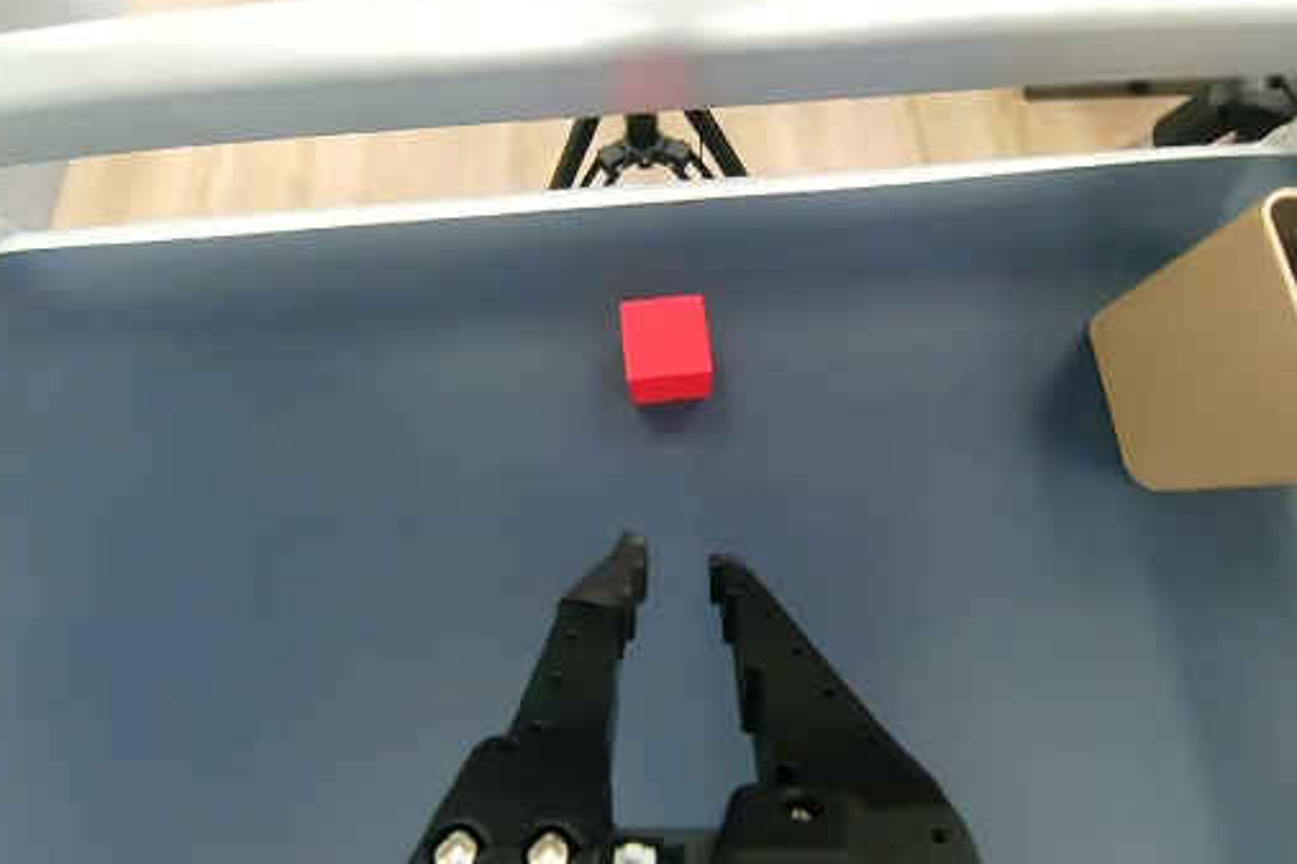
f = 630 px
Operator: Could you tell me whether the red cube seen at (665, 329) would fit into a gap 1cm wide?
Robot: No.
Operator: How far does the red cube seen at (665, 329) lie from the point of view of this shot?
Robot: Roughly 231mm.
